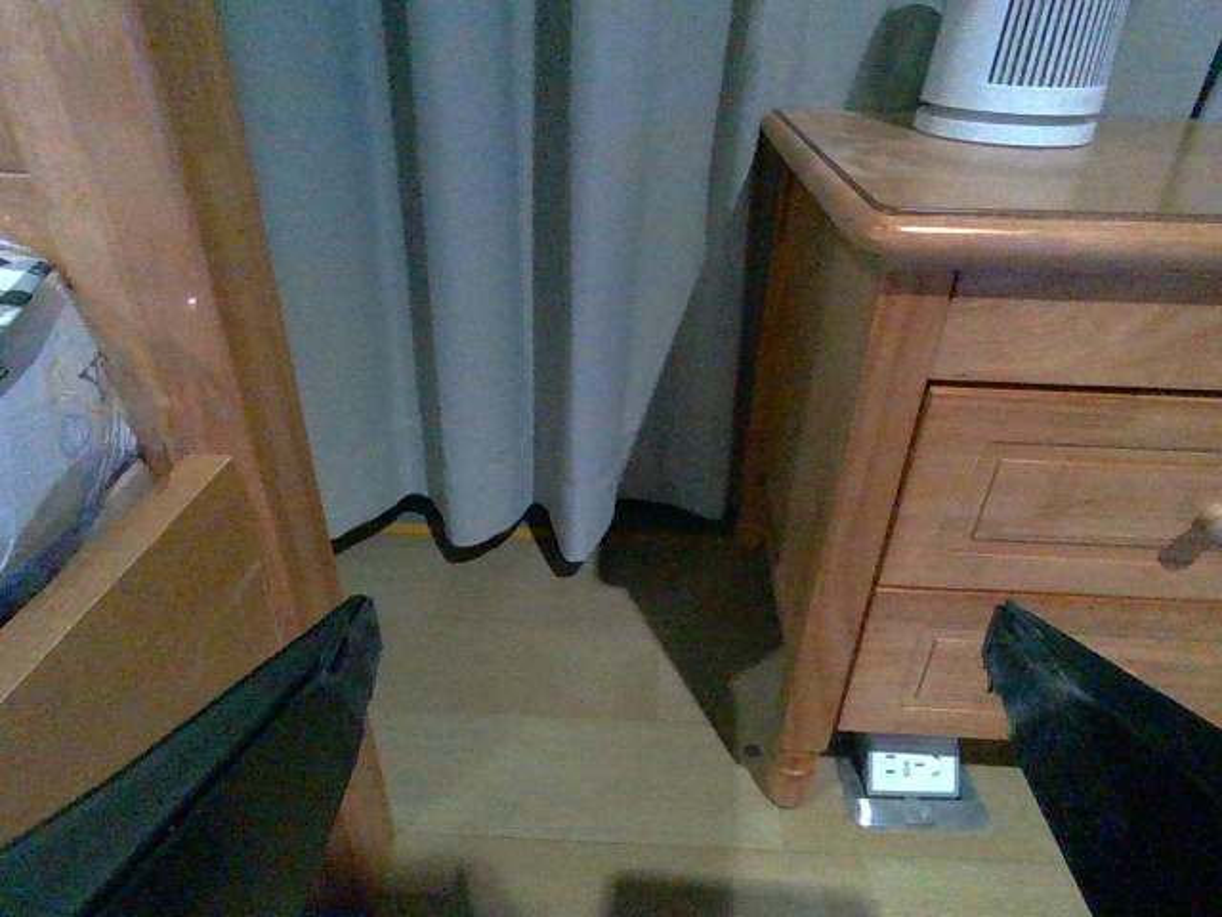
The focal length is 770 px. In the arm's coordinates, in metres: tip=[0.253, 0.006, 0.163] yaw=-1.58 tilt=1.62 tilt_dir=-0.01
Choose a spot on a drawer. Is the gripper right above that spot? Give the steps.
Drawer: pixel (1037, 491)
Where the gripper would land: below the image
Offset right in the image ≈ 0.250 m
Offset up in the image ≈ 0.313 m
Image right, in the arm's axes = (cos(yaw), sin(yaw)) = (cos(-1.58), sin(-1.58)) = (-0.009, -1.000)
Image up, in the arm's axes = (-sin(yaw), cos(yaw)) = (1.000, -0.009)
Move = offset right × image right + offset up × image up = 0.250 × (-0.009, -1.000) + 0.313 × (1.000, -0.009) = (0.311, -0.253) m
Target = tip + move = (0.253, 0.006) + (0.311, -0.253) = (0.564, -0.247) m
Distance to move = √(0.311² + (-0.253)²) = 0.401 m
Lined up (within 0.02 m)? 0.401 ≥ 0.02, so no
